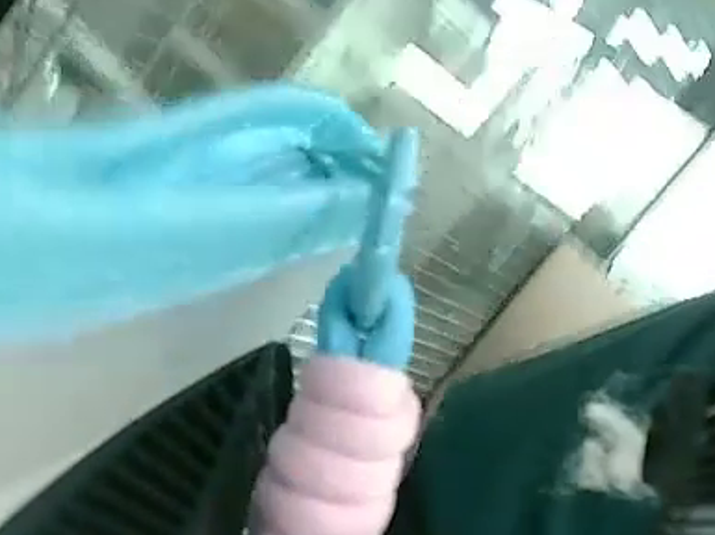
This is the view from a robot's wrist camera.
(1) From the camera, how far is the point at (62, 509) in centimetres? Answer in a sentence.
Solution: Along the camera's viewing axis, the point at (62, 509) is 8.8 centimetres out.
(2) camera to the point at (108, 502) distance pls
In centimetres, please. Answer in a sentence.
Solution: By my estimate, the point at (108, 502) is 9.1 centimetres from the camera.
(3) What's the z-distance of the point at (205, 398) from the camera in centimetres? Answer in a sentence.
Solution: The distance from the camera to the point at (205, 398) comes out to 10.8 centimetres.
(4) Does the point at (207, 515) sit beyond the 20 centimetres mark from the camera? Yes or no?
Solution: No.
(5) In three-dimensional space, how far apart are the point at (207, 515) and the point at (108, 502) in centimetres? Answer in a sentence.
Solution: A straight line from the point at (207, 515) to the point at (108, 502) would be 1.1 centimetres long.
